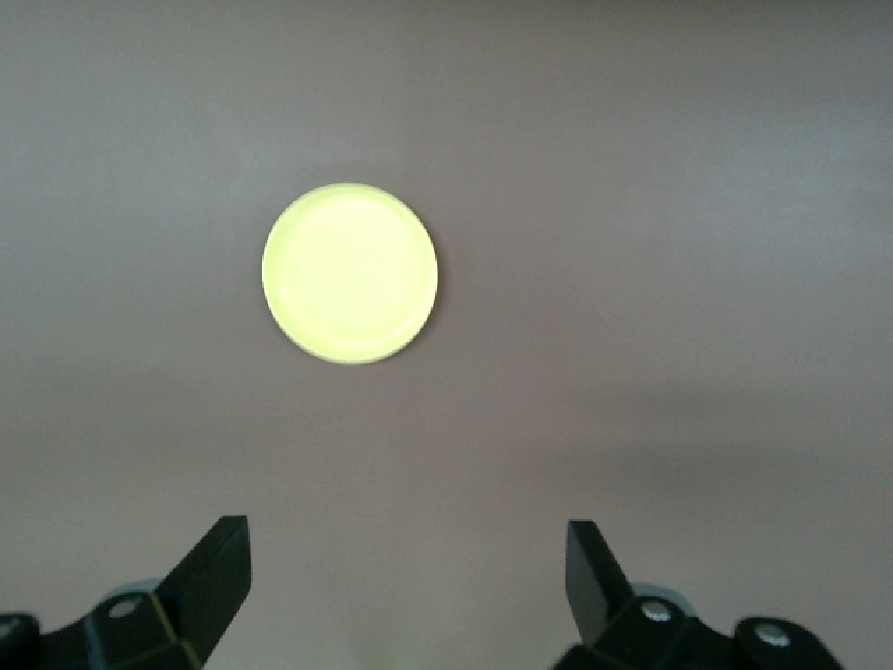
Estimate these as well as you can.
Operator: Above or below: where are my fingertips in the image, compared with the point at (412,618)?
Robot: above
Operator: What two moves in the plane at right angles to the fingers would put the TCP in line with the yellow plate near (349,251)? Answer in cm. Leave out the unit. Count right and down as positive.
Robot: -9.2, -10.2
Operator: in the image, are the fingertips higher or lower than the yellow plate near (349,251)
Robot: lower
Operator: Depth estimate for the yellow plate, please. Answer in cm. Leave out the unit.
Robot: 57.6
